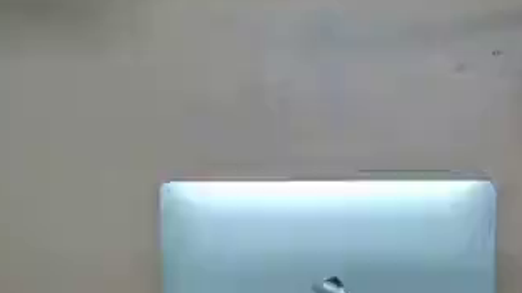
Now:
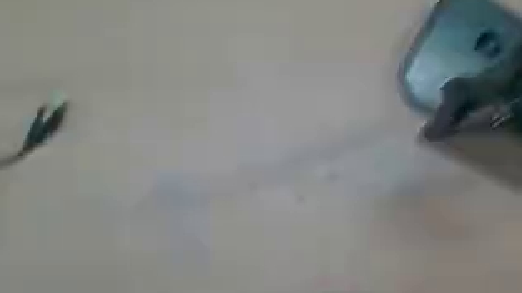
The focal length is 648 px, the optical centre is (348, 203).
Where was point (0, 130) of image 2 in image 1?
out of view
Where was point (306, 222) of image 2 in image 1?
[459, 93]
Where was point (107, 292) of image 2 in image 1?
[238, 120]
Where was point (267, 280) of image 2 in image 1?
[405, 144]
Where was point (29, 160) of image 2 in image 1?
out of view
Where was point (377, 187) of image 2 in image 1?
out of view
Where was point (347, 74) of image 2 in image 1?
out of view
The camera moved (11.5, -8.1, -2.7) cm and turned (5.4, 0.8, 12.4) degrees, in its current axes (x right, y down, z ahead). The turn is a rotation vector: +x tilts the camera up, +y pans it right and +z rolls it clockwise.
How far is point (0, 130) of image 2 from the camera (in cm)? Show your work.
In image 1: out of view, so can't triangulate
Estimated depth ~ 61.1 cm
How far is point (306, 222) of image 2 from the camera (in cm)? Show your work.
In image 1: (459, 93)
Lens distortion: small
With the camera's turn undone = (459, 93) rotated by (-5.4, -0.8, -12.4) degrees = (429, 135)
Shift in x = 429 - 306 = 123 px
Pixels from centre = 429 - 348 = 81 px
Depth = (focal length * move right - pixels from centre * move ahead) / shift = (648 * 11.5 - 81 * (-2.7)) / 123 = (7452 - (-218.7)) / 123 = 7670.7 / 123 = 62.4 cm
